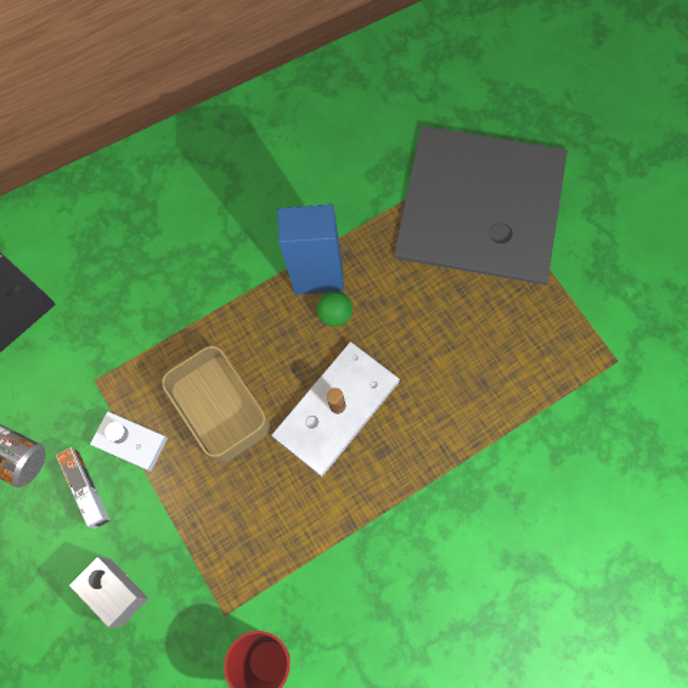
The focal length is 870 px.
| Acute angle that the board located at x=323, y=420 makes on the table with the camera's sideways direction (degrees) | 51 |
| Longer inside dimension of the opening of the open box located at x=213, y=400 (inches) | 4 |
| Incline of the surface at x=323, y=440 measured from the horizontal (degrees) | 0 |
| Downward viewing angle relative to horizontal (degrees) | 72 |
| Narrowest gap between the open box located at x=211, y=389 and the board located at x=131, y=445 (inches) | 1 |
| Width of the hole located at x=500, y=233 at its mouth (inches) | 1 |
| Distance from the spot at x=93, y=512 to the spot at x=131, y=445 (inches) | 3 |
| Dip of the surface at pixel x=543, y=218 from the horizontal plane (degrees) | 0 |
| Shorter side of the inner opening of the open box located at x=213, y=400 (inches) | 3 |
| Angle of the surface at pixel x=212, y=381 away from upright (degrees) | 90 |
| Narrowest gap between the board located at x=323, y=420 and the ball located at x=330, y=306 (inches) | 1 |
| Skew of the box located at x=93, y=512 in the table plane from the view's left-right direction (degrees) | 62 |
